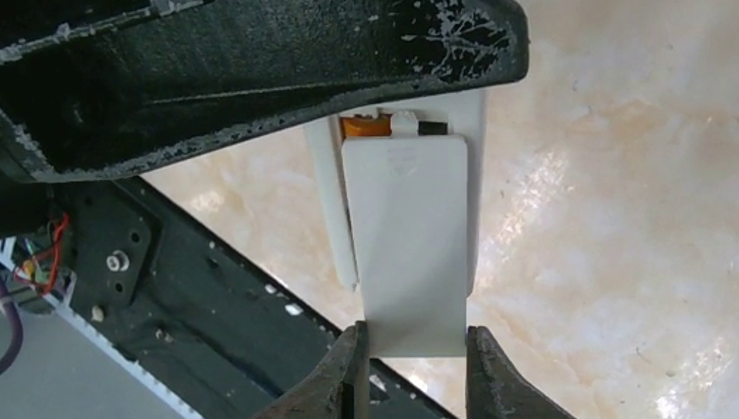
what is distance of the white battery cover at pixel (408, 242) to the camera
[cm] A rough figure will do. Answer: 13
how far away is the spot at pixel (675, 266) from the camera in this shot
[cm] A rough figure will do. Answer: 25
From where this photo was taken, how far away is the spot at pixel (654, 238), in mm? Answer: 255
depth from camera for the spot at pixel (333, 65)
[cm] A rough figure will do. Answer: 10
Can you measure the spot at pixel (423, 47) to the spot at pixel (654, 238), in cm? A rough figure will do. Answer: 20
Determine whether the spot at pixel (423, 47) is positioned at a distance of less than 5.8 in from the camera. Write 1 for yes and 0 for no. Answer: 1
